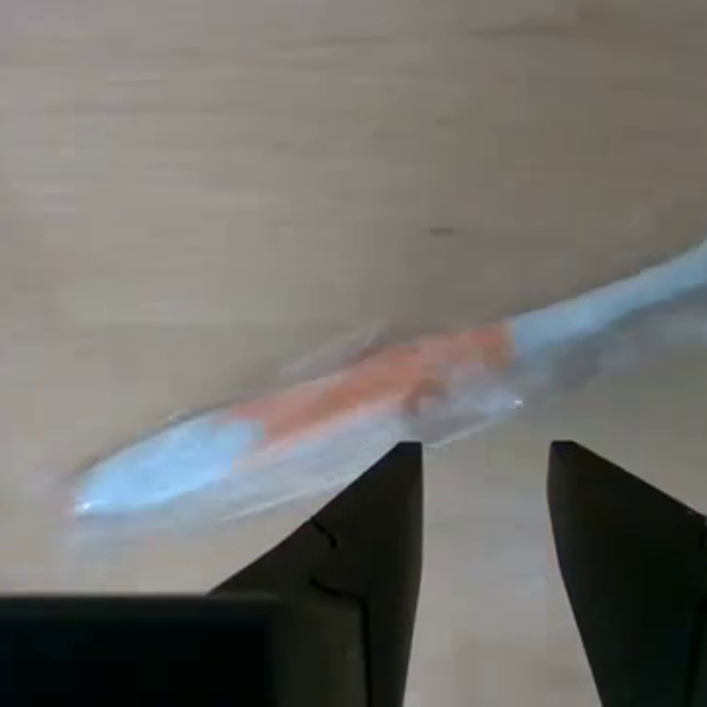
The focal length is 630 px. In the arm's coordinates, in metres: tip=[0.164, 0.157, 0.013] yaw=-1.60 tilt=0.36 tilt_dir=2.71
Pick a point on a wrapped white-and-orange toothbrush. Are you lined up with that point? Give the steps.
Wrapped white-and-orange toothbrush: pixel (440, 383)
Where the gripper would land: (491, 397)
Offset right in the image ≈ -0.010 m
Offset up in the image ≈ 0.002 m
Image right, in the arm's axes = (cos(yaw), sin(yaw)) = (cos(-1.60), sin(-1.60)) = (-0.029, -1.000)
Image up, in the arm's axes = (-sin(yaw), cos(yaw)) = (1.000, -0.029)
Move = offset right × image right + offset up × image up = -0.010 × (-0.029, -1.000) + 0.002 × (1.000, -0.029) = (0.002, 0.010) m
Goal = tip + move = (0.164, 0.157) + (0.002, 0.010) = (0.166, 0.167) m
Length of the move = √(0.002² + 0.010²) = 0.010 m
Lined up (within 0.02 m)? 0.010 < 0.02, so yes
